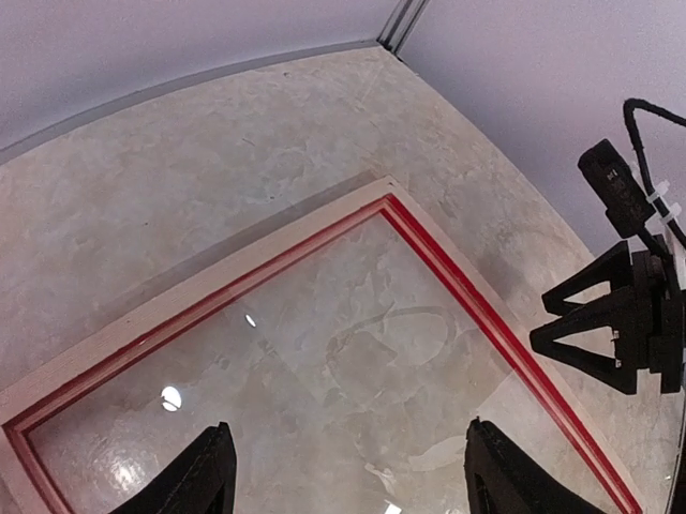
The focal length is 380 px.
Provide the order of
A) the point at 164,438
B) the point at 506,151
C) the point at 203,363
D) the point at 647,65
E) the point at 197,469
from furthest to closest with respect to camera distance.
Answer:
the point at 506,151 > the point at 647,65 > the point at 203,363 > the point at 164,438 > the point at 197,469

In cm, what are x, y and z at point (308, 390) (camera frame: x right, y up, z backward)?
(-2.1, -7.8, -21.4)

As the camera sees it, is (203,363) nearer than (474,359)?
Yes

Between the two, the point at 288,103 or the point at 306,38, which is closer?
the point at 288,103

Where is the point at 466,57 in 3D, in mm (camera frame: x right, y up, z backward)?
(179, 293, -481)

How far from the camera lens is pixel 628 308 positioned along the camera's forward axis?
0.170 m

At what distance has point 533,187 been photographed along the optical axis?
43.8cm

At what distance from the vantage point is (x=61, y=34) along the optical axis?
183mm

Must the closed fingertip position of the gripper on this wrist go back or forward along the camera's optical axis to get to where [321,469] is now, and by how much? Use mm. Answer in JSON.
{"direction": "forward", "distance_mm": 98}

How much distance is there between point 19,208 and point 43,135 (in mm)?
72

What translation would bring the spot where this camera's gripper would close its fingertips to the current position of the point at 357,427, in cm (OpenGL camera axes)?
(0.7, -5.2, -11.8)

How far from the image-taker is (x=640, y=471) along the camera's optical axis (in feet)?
0.915

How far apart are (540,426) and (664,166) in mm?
375

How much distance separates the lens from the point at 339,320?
245mm

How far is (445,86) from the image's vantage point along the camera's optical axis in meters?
0.526

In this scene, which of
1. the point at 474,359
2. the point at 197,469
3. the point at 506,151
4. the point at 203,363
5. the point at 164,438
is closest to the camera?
the point at 197,469

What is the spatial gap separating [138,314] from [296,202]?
14.4 centimetres

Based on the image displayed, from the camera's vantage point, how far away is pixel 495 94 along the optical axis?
1.579 ft

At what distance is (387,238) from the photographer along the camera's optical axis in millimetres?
297

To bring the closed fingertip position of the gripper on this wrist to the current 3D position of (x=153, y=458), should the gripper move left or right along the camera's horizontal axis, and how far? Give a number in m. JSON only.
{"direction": "left", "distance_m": 0.100}

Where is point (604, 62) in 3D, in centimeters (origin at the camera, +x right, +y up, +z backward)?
(32.8, 24.6, -35.4)

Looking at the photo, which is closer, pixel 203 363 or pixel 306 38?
pixel 203 363

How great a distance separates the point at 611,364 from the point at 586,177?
11.5cm

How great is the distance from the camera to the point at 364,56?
1.459 ft

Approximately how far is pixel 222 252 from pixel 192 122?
126mm

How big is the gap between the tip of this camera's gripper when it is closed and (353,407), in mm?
131

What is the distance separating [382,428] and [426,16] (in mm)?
552
